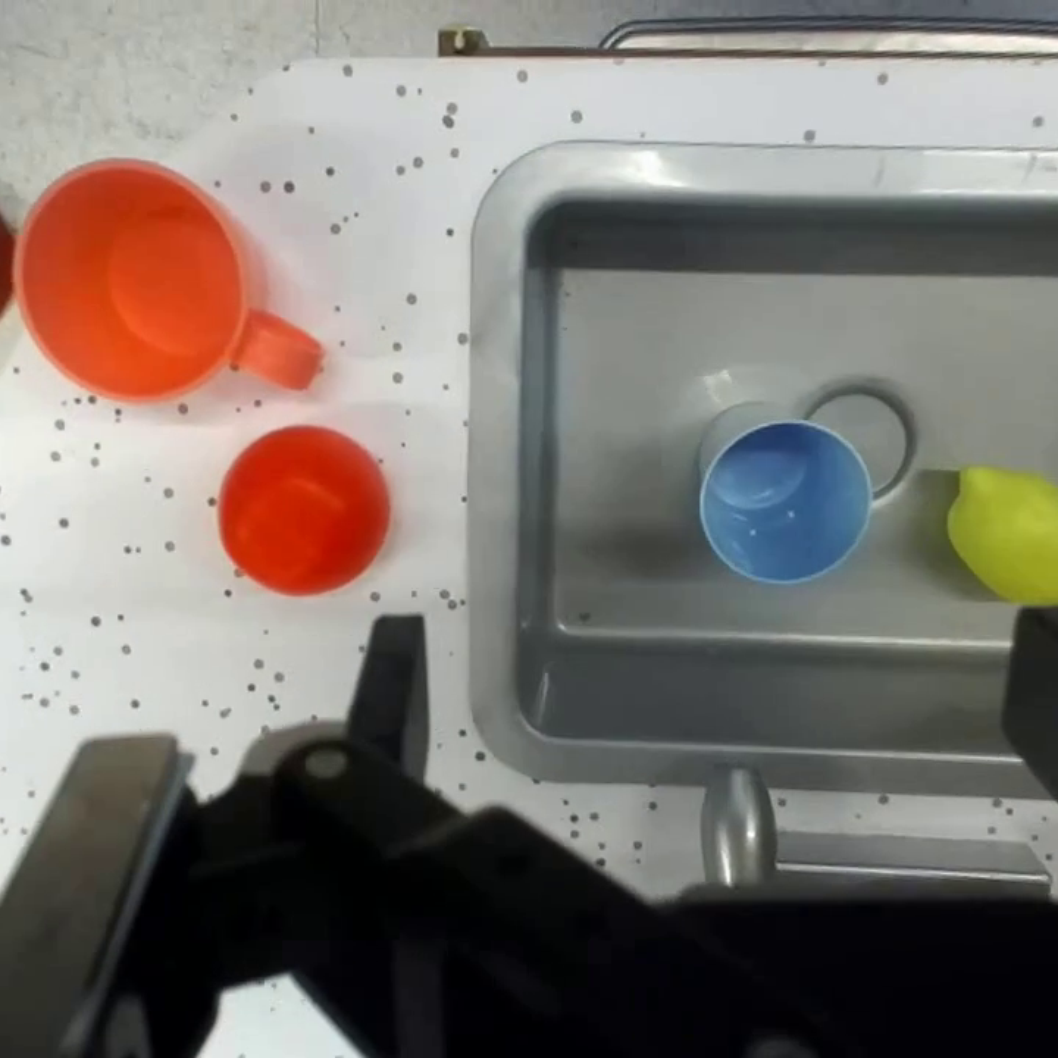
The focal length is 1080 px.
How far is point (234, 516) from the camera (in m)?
0.289
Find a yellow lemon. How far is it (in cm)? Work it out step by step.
Position in the image: (1020, 531)
Endpoints: (1011, 601), (1032, 475)
Apparent size = √((1032 − 1011)² + (601 − 475)²) = 128 px
Physical size ≈ 4.1 cm
Distance = focal length × physical size ÷ apparent size = 1080 × 4.1 ÷ 128 = 34.6 cm
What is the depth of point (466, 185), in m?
0.295
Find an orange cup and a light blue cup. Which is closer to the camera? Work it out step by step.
Orange cup: pixel (301, 490), depth ≈ 28.5 cm
Light blue cup: pixel (785, 487), depth ≈ 31.7 cm
Comparison: 28.5 < 31.7
Answer: orange cup
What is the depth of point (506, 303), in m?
0.298
